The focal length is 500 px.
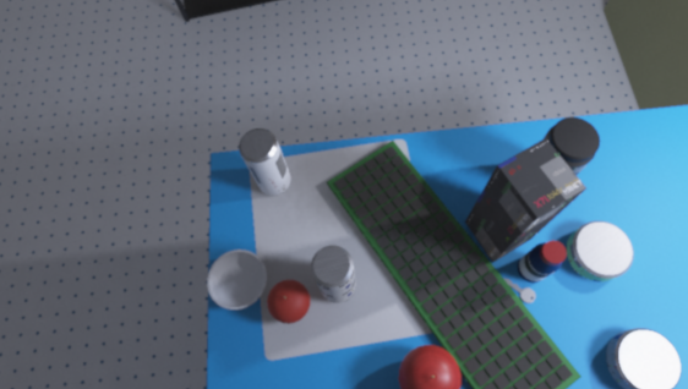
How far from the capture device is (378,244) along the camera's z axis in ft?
2.452

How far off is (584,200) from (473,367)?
0.316 m

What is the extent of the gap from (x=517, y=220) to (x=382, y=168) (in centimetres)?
25.5

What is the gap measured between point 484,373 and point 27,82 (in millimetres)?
2034

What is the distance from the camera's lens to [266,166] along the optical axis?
697mm

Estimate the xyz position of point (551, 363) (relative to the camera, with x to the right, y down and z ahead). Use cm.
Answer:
(28.0, 22.8, 67.7)

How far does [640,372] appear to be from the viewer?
0.651 meters

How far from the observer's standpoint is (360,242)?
767 mm

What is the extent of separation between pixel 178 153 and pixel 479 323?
1.413 meters

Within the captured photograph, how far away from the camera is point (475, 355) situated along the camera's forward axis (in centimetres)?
68.6

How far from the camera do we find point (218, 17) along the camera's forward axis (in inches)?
80.14

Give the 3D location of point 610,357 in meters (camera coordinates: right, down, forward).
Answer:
(0.360, 0.221, 0.676)

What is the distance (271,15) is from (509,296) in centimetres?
167.0

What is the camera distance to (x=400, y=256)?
0.742 meters

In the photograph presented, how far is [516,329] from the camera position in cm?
69.5

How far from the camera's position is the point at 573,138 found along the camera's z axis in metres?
0.651

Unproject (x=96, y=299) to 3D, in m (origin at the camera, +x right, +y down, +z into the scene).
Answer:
(-0.800, 0.337, 1.653)
